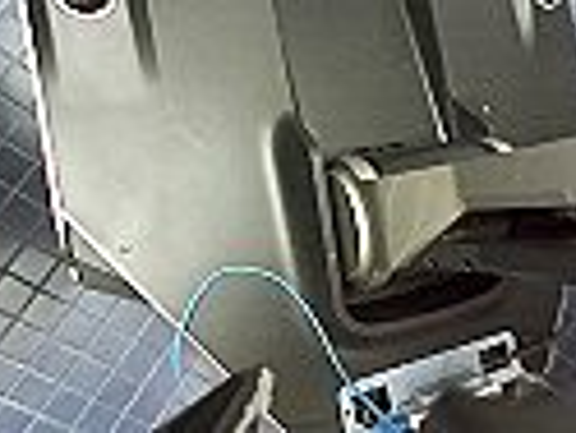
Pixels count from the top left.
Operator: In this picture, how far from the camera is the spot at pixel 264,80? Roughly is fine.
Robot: 0.41 meters.
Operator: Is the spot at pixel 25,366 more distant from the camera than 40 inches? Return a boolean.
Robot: False
